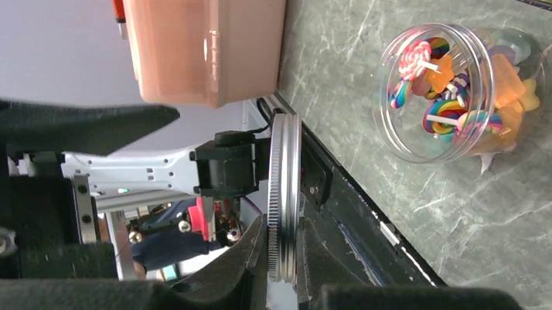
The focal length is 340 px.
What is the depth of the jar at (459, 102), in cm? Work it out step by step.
Actual size ≈ 7.4 cm
Endpoints: (459, 25), (459, 158)
Size in pixels = 158 - 25 = 133 px
Distance from the camera = focal length · actual size / size in pixels = 340 · 7.4 / 133 = 18.9 cm
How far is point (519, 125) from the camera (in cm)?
19.2
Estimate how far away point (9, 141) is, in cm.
16.9
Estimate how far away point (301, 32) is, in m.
0.457
